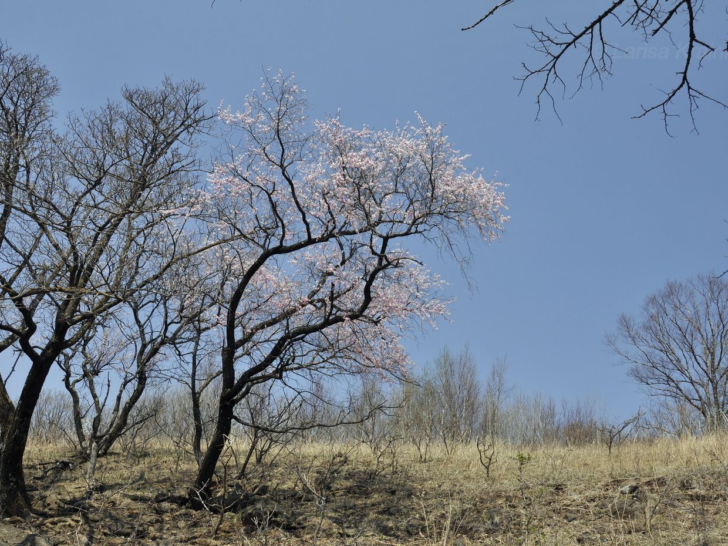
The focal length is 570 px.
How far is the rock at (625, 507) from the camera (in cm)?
703.7
